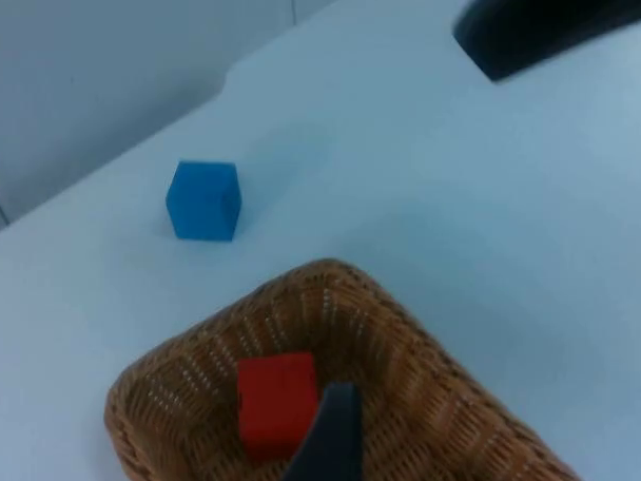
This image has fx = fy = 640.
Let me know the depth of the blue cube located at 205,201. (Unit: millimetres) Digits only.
541

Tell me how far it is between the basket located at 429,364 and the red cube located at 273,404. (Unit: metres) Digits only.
0.104

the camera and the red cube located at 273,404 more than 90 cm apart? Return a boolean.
false

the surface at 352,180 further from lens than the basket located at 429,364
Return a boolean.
true

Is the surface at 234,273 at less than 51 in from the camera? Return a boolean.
true

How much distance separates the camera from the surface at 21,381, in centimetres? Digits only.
49.3

